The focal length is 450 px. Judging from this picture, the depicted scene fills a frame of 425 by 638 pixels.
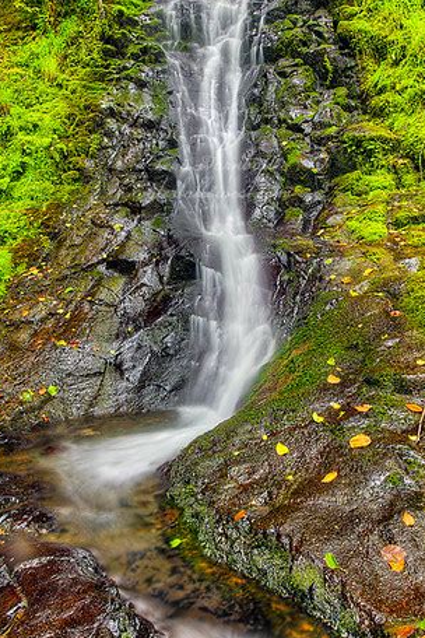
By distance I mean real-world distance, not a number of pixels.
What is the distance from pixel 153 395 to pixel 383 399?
12.0 ft

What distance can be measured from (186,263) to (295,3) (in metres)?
6.34

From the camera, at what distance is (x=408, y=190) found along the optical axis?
20.3 feet

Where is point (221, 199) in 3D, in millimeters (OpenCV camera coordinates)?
(179, -2238, 8403)

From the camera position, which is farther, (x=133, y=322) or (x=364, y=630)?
(x=133, y=322)

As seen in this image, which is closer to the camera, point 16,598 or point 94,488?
point 16,598

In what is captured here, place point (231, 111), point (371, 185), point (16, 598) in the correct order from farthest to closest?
point (231, 111)
point (371, 185)
point (16, 598)

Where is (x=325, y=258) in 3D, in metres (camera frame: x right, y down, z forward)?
(1.40, -0.76, 5.53)

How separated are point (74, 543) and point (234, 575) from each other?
139 cm

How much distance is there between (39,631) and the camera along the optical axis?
2593mm

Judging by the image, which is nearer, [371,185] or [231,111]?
[371,185]

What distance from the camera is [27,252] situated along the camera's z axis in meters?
7.61

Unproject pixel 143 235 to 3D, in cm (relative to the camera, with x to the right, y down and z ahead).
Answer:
(-111, -136, 740)

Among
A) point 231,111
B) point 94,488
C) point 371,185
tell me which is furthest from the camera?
point 231,111

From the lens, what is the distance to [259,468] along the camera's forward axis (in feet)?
11.7

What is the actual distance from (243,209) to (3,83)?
586cm

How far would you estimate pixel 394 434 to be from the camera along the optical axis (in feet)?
10.7

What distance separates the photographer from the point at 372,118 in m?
7.36

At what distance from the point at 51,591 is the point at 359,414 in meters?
2.42

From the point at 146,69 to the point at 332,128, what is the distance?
14.7 feet

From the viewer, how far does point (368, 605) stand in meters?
2.39

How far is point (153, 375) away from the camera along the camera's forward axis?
21.5 ft

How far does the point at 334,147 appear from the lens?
7.24 meters
